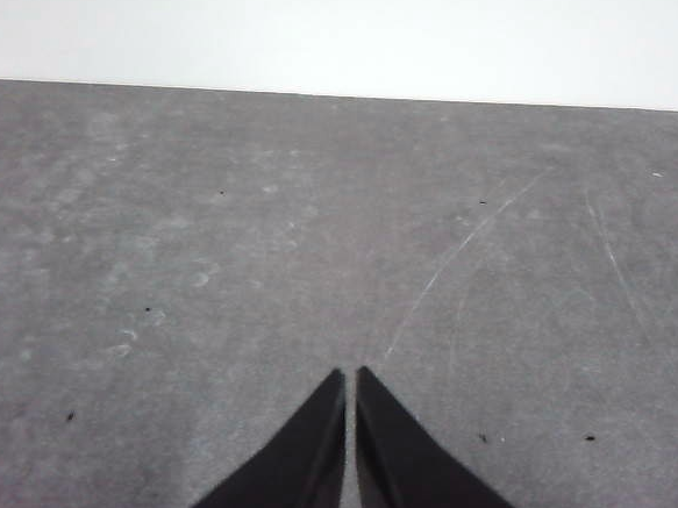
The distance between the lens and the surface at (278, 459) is 8.2 cm.
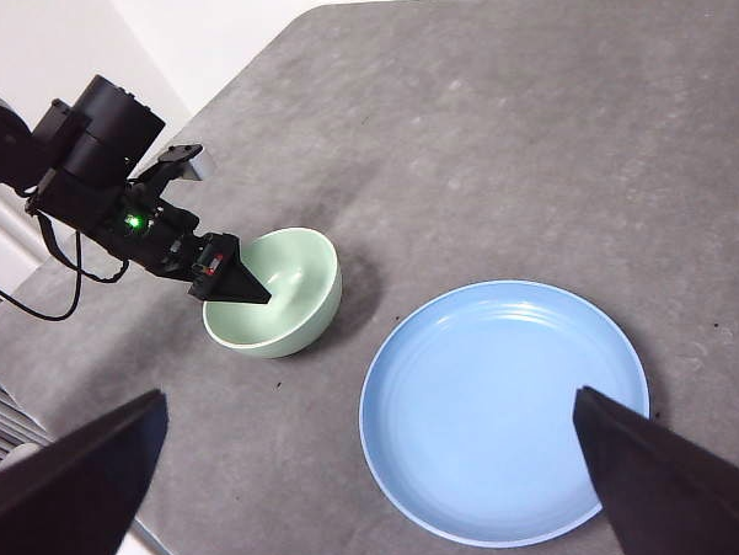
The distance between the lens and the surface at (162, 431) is 12.4 cm.
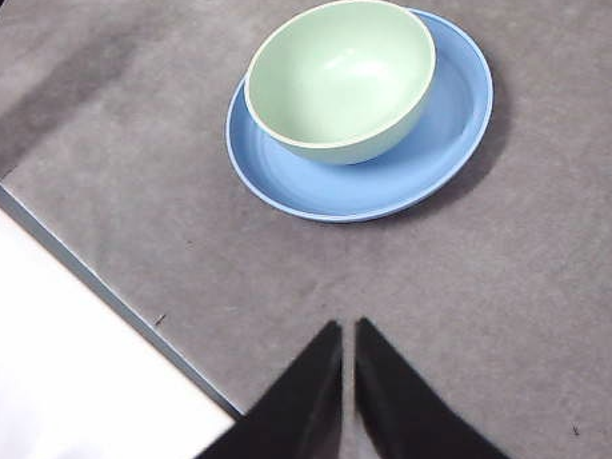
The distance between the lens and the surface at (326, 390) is 9.3 cm.
